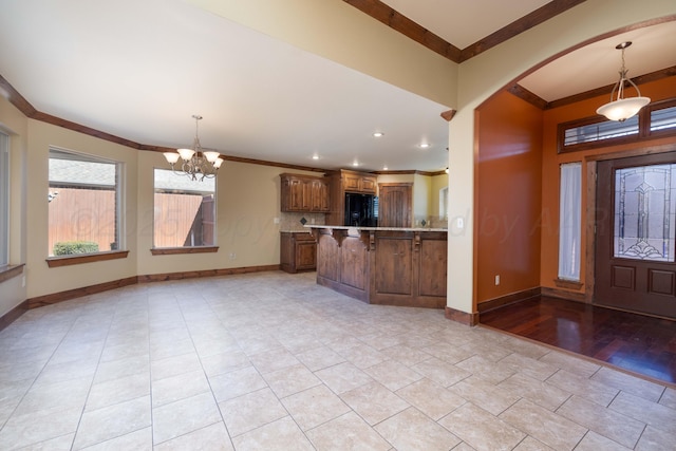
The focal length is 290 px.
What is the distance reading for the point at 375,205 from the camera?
26.5 feet

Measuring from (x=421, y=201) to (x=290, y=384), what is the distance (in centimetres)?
714

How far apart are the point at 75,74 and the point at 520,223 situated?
5578 millimetres

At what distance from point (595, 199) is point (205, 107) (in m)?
5.39

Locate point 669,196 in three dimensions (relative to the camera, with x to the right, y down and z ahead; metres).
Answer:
(4.02, -0.35, 3.47)

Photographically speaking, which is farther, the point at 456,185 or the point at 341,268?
the point at 341,268

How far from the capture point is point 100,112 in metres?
3.76

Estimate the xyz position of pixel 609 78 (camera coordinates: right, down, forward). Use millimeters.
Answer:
(3460, -1868, 3639)

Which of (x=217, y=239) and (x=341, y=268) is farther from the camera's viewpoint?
(x=217, y=239)

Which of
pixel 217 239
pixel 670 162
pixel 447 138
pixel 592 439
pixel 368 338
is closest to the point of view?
pixel 592 439

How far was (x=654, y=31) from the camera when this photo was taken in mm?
2680

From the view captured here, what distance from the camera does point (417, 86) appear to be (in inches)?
118

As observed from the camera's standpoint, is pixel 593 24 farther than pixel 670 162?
No

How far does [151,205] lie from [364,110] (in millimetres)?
4446

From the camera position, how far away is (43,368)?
90.8 inches

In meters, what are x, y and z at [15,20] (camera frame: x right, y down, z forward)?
(-2.31, -1.47, 2.04)

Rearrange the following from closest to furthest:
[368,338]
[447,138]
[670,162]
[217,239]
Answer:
[368,338] < [670,162] < [447,138] < [217,239]

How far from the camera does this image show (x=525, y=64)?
2781 millimetres

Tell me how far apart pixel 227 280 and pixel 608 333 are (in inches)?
224

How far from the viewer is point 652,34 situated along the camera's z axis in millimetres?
2732

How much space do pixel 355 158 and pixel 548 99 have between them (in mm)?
3525

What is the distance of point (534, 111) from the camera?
4387 millimetres

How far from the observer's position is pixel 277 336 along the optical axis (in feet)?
9.66
